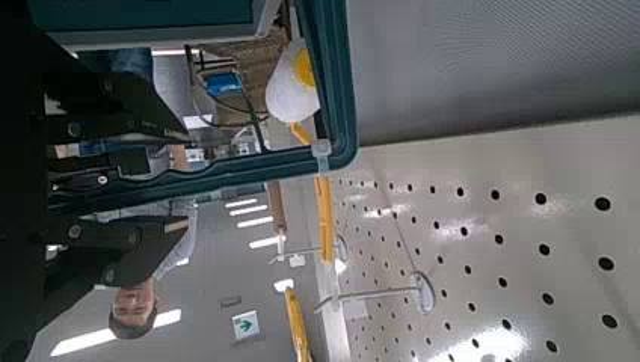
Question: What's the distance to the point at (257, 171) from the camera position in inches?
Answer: 5.5 in

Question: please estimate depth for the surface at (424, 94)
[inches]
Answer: 11.5 in

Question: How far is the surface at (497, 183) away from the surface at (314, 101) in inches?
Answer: 5.0 in

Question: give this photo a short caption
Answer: upside-down view of a room and perforated board

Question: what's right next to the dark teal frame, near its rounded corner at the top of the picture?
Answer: a white object with a yellow part is next to the teal frame.

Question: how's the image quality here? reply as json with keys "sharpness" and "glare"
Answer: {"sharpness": "somewhat soft", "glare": "bright reflections on the white board"}

